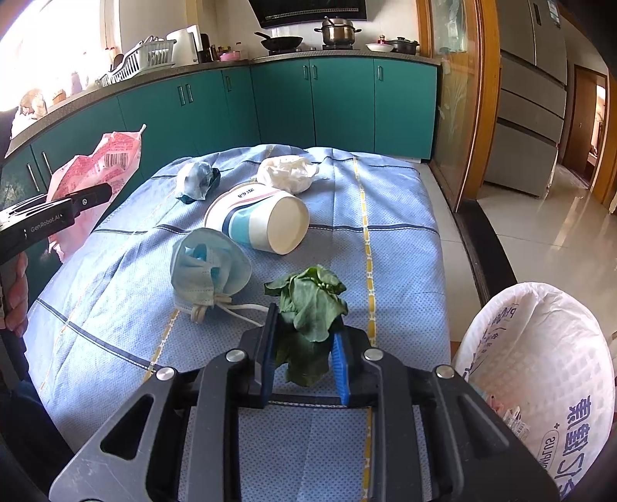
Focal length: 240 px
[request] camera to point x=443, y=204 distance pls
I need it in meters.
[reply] 1.143 m
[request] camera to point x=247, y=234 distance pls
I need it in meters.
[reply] 0.195 m
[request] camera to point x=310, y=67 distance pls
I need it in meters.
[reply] 1.222 m
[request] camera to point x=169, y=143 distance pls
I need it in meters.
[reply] 0.815 m
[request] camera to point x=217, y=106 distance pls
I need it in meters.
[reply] 1.078 m
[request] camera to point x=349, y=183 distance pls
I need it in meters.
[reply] 0.302 m
